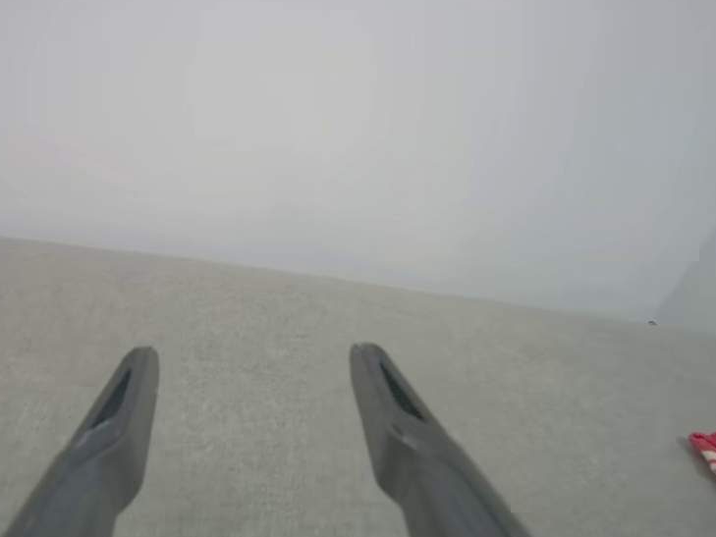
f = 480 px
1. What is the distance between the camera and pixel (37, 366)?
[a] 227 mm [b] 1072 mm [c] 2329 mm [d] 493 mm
[a] 227 mm
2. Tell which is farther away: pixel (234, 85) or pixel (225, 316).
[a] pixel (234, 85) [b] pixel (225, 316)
[a] pixel (234, 85)
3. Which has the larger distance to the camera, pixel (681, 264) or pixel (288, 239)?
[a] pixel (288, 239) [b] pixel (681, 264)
[b] pixel (681, 264)
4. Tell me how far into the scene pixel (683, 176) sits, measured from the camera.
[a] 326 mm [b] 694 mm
[b] 694 mm
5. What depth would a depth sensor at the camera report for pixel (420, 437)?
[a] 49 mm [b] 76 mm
[b] 76 mm
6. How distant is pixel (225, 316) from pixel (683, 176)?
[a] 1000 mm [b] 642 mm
[b] 642 mm
